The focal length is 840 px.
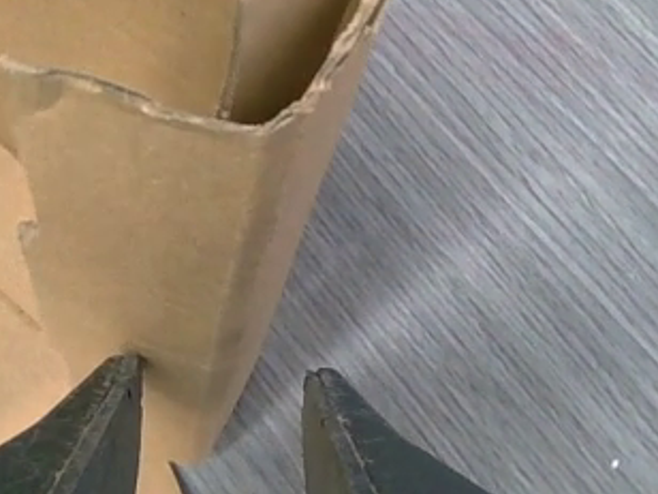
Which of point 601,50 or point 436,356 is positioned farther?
point 601,50

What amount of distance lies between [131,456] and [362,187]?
112 mm

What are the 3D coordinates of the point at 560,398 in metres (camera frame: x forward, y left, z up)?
(0.206, -0.055, -0.036)

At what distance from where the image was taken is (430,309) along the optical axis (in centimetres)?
21.1

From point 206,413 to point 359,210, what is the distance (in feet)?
0.229

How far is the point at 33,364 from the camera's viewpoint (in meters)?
0.205

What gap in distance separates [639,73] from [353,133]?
7.5 cm

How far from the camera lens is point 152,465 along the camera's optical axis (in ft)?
0.655

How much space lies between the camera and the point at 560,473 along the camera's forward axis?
7.92 inches

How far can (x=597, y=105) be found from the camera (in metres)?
0.225

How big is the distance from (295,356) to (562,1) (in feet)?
0.388

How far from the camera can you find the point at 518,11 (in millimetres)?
232

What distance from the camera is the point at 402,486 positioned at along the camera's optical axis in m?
0.090

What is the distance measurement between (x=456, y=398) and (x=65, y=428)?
12.1 centimetres

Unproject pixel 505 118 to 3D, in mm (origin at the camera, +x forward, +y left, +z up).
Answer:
(224, -45, 33)

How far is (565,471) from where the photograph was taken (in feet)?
0.660

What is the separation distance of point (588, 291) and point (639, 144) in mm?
41

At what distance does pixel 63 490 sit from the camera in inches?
3.28

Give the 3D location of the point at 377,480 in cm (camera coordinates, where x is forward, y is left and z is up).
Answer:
(9.1, -0.5, -2.5)
